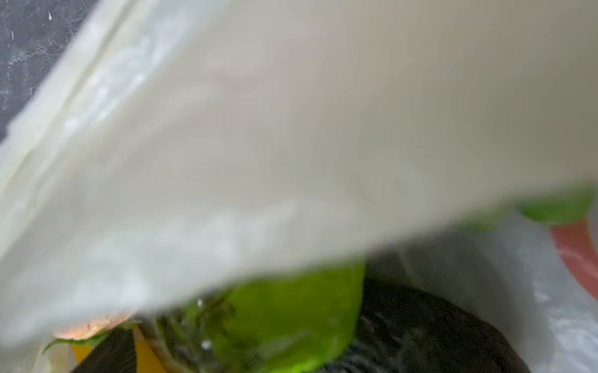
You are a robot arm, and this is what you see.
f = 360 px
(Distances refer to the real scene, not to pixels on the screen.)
The estimated distance from point (552, 251) to point (556, 301) is 17 millimetres.
From the viewpoint of this photo, point (474, 334) is 127 millimetres away.
Of the two, point (532, 365) and point (428, 341), the farther is point (532, 365).
Point (529, 204) has a depth from the camera of 134 millimetres.
Taking depth into account, point (529, 204) and point (532, 365) are 56 millimetres apart.
The estimated depth of point (552, 251) from the camera is 136 millimetres.
Relative to the camera, point (546, 238) sits at a depth of 135 millimetres.
The depth of point (556, 301) is 139 millimetres.
